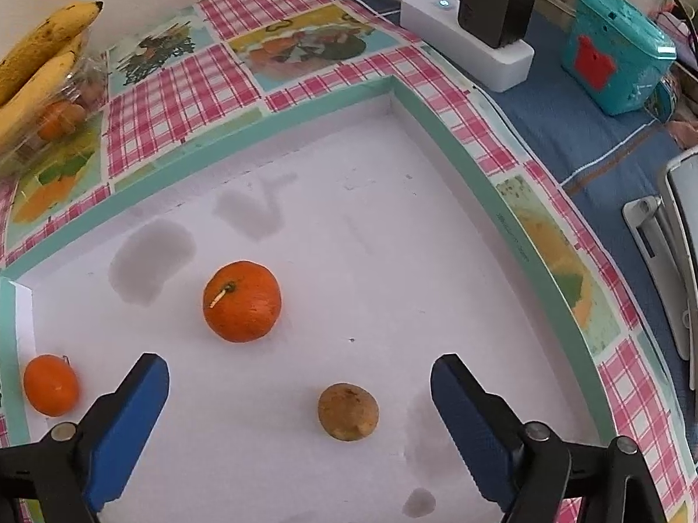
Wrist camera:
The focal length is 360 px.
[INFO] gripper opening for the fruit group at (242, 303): 3.2 cm
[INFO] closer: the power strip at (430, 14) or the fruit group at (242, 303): the fruit group
